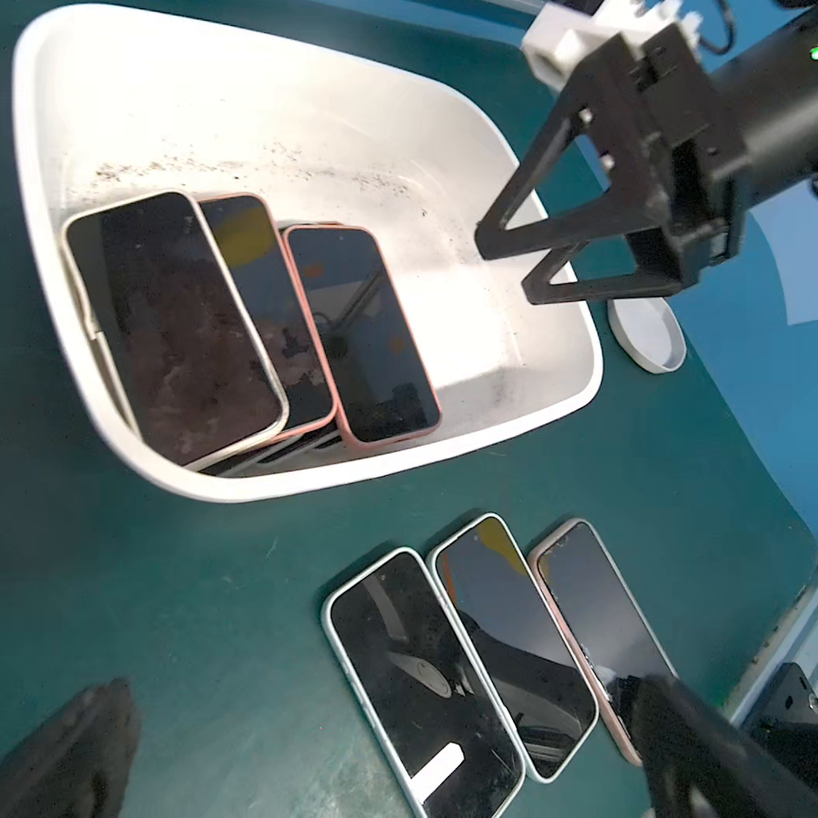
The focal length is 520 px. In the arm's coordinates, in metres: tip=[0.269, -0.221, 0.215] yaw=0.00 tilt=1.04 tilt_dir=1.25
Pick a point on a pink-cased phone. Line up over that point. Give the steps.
Pink-cased phone: at (317, 226)
Where the gripper would land: (190, 685)
Offset right in the picture ≈ 0.032 m
Offset up in the picture ≈ 0.257 m
Picture right, in the arm's axes = (cos(yaw), sin(yaw)) = (cos(0.00), sin(0.00)) = (1.000, 0.000)
Picture up, in the arm's axes = (-sin(yaw), cos(yaw)) = (0.000, 1.000)
Move = offset right × picture right + offset up × picture up = 0.032 × (1.000, 0.000) + 0.257 × (0.000, 1.000) = (0.032, 0.257) m
Target = tip + move = (0.269, -0.221) + (0.032, 0.257) = (0.301, 0.036) m
Length of the move = √(0.032² + 0.257²) = 0.259 m
Lined up already (within 0.02 m)? 0.259 ≥ 0.02, so no
